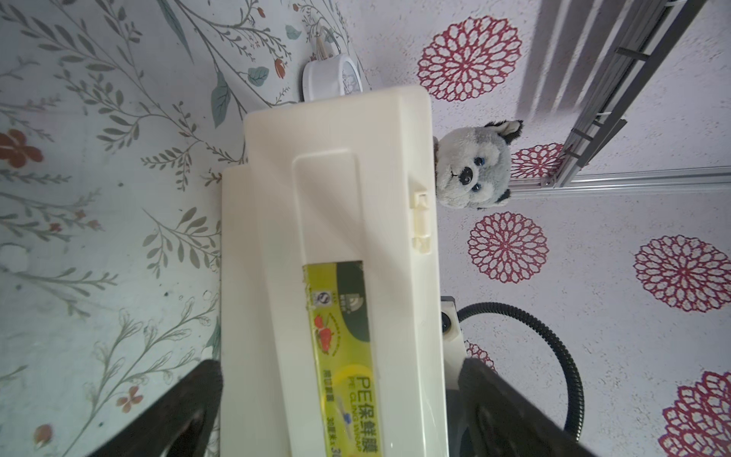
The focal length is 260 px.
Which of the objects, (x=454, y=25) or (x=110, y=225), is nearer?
(x=110, y=225)

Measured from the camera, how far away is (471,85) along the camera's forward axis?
20.14 inches

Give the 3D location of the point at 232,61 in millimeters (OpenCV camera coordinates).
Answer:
(-91, -122, 203)

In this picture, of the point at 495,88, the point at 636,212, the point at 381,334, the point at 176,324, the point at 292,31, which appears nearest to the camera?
the point at 381,334

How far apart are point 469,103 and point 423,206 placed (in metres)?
0.558

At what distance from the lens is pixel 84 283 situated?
12.6 centimetres

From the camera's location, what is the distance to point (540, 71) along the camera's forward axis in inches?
18.26

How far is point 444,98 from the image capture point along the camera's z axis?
548mm

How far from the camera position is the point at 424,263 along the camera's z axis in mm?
110

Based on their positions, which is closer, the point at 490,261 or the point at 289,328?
the point at 289,328

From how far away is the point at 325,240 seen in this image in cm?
10.8

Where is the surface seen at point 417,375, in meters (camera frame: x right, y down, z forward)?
(0.032, 0.065, 0.118)

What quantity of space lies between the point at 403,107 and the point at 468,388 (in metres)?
0.097

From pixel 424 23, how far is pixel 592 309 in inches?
29.43

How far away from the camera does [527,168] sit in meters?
0.715

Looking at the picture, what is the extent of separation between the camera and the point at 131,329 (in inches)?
5.66

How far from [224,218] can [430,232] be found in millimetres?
155

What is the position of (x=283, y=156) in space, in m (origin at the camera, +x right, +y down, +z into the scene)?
(-0.026, -0.026, 0.102)

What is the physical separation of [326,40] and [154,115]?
26.6 cm

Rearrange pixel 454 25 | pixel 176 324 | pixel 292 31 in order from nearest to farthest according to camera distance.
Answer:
pixel 176 324, pixel 292 31, pixel 454 25

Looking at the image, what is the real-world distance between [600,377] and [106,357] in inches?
35.89

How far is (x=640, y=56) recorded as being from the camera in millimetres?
296

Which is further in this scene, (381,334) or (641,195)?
(641,195)
